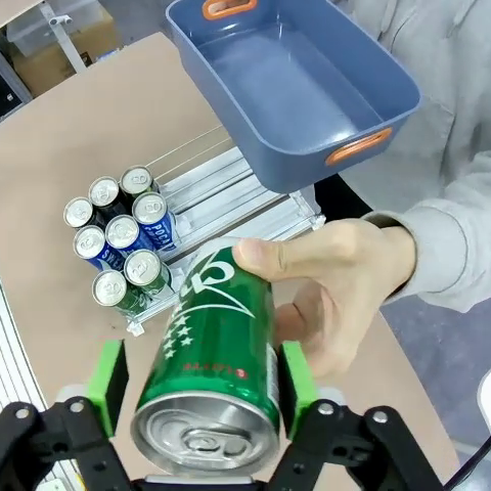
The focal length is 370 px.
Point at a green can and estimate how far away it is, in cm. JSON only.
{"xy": [217, 354], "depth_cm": 11.0}
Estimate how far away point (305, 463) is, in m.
0.079
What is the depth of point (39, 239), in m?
0.707
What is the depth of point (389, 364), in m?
0.539
